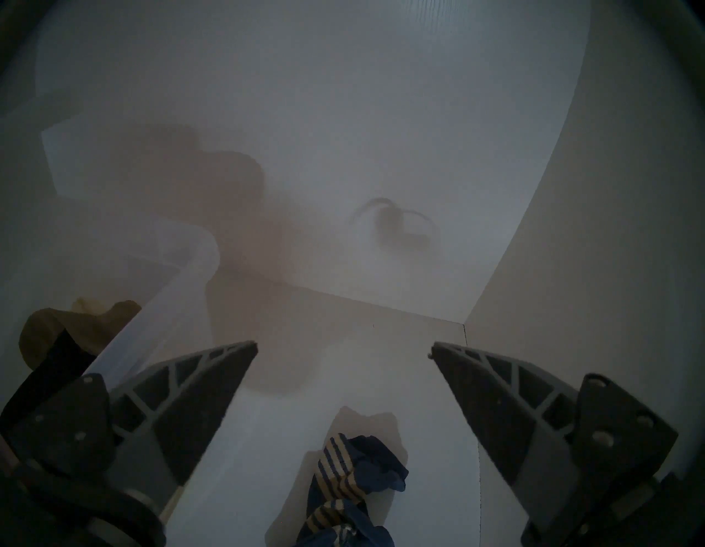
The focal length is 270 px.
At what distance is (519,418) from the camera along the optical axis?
6.0 cm

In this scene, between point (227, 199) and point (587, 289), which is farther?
point (227, 199)

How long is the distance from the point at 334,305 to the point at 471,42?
410 mm

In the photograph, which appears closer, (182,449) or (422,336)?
(182,449)

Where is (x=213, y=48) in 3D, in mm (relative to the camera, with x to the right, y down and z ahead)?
(-169, -276, 283)

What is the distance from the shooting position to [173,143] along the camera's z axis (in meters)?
0.373

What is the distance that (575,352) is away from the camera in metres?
0.199

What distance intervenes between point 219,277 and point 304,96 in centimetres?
34.6

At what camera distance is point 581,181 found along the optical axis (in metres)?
0.224

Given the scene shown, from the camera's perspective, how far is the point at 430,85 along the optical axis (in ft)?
0.891

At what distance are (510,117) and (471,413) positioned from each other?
1.053ft

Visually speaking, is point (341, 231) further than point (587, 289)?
Yes

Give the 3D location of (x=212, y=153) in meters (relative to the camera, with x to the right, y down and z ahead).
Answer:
(-0.200, -0.171, 0.372)

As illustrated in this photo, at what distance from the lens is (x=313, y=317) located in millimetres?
444

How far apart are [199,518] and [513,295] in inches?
17.26

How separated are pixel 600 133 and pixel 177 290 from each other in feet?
1.220

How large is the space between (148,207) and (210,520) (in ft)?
1.638

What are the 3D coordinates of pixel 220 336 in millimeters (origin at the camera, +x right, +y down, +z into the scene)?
(-193, 100, 390)

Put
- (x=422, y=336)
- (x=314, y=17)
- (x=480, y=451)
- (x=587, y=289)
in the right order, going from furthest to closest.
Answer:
(x=422, y=336) > (x=480, y=451) > (x=314, y=17) > (x=587, y=289)

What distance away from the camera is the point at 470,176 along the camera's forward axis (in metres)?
0.322

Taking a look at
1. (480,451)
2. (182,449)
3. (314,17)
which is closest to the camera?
(182,449)

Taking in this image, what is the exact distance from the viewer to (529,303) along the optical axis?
0.287m

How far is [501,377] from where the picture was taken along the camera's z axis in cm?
7.4
